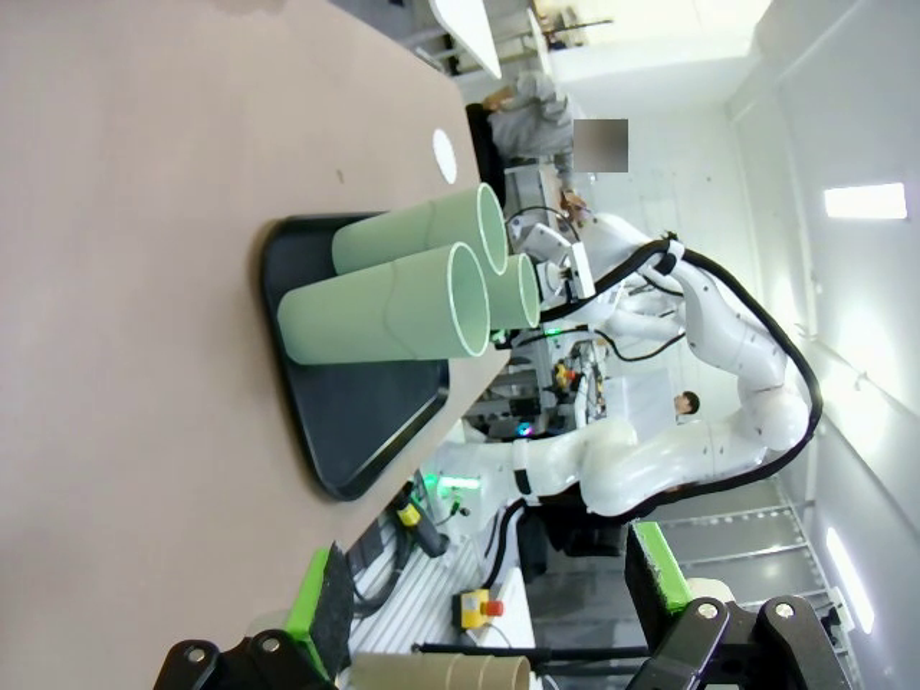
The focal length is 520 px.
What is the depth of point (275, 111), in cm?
43.1
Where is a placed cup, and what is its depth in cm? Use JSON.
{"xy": [467, 216], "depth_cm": 43.6}
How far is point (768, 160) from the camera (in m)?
3.845
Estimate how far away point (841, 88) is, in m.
2.387
